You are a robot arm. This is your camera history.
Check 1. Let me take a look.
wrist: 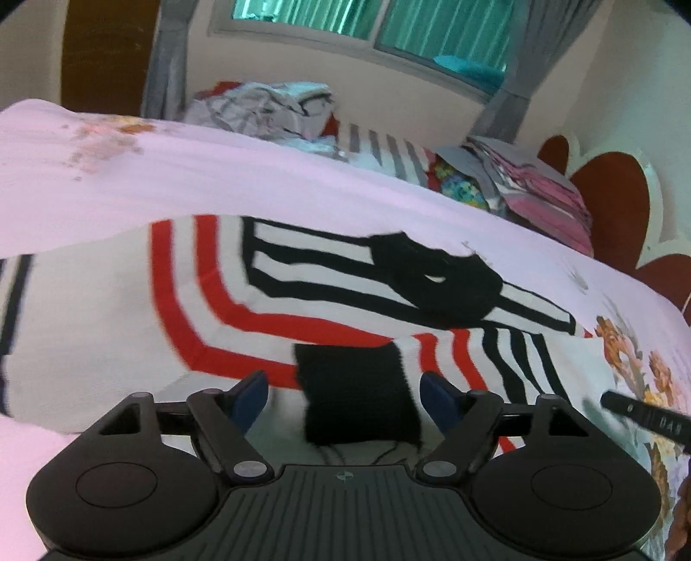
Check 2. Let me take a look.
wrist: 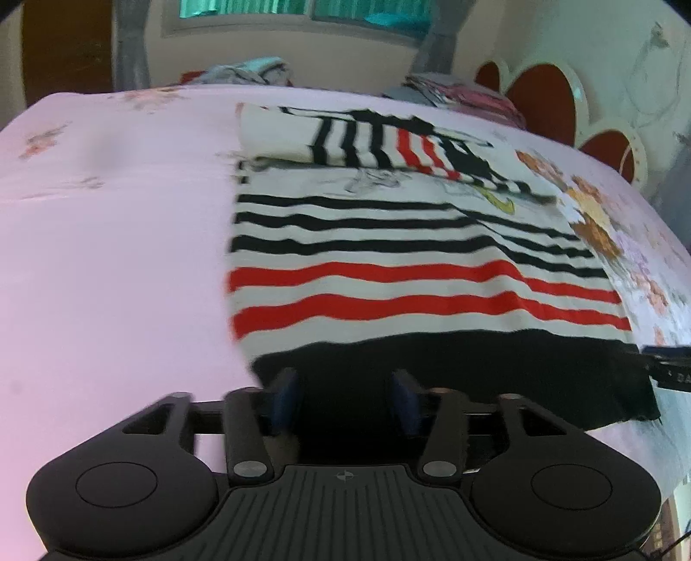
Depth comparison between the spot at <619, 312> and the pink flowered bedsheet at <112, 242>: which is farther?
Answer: the spot at <619, 312>
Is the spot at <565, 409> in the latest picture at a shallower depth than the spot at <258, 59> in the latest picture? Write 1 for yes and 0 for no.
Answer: 1
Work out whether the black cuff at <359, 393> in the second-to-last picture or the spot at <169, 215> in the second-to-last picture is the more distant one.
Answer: the spot at <169, 215> in the second-to-last picture
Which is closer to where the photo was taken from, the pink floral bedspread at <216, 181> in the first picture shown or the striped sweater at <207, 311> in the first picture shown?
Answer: the striped sweater
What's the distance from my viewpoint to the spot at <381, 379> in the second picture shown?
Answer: 0.171 meters
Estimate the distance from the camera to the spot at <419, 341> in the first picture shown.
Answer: 0.238 meters
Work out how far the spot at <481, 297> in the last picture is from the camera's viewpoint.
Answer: 0.242 meters
